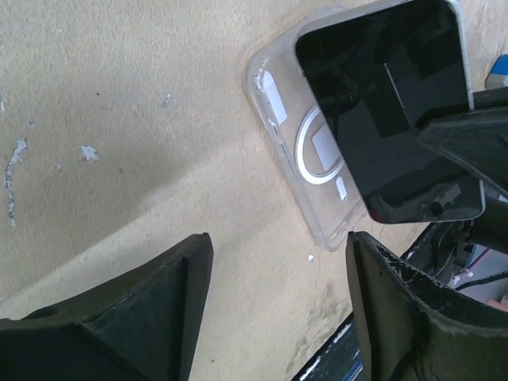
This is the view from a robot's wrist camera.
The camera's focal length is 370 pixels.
gripper aperture needed for the phone?
69 millimeters
Estimate depth: the phone.
158 millimeters
Between the blue block @ (x=505, y=66) and the phone @ (x=381, y=53), how far is it?
335 millimeters
